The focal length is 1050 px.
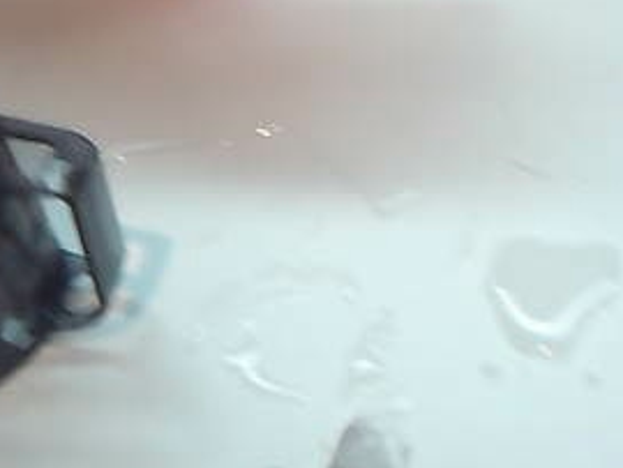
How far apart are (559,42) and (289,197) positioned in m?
0.116

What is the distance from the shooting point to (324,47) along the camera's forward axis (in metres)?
0.386

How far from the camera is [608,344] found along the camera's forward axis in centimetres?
31.1

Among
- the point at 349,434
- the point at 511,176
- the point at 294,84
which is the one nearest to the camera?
the point at 349,434

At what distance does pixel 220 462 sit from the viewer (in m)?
0.308

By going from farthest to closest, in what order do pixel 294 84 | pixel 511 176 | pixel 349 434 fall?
pixel 294 84
pixel 511 176
pixel 349 434

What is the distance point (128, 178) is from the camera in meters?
0.364

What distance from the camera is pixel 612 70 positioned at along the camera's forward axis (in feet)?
1.199

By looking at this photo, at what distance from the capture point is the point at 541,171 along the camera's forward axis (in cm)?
34.6

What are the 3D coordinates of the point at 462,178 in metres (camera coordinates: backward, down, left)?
(-0.348, -0.018, -0.050)

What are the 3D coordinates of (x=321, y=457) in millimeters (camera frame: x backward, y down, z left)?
(-305, 62, -3)

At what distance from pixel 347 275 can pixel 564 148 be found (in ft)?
0.284

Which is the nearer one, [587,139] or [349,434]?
[349,434]

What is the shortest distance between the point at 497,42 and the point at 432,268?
0.098 m

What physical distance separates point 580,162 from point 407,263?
0.069 m

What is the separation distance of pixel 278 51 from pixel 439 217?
0.312ft

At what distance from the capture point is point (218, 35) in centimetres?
39.5

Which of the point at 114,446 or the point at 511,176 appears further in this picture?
the point at 511,176

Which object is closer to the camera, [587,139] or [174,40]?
[587,139]

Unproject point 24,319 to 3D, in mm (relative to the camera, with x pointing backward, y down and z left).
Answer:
(-319, 24, 83)

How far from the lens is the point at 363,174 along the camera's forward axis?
35.4 cm

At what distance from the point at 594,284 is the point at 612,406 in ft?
0.128

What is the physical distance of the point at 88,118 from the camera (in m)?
0.381
